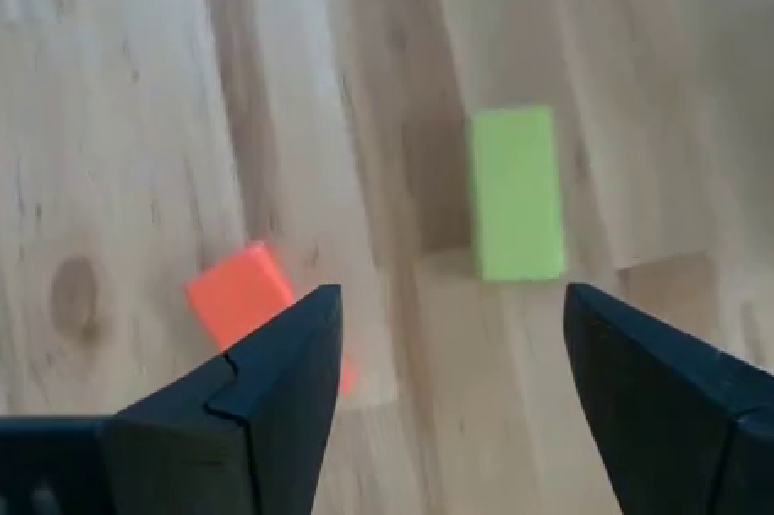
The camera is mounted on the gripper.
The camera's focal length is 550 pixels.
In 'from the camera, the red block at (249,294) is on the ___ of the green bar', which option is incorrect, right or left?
Right.
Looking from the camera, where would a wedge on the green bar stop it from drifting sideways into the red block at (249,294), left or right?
Left.
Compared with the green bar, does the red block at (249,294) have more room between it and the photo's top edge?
Yes.
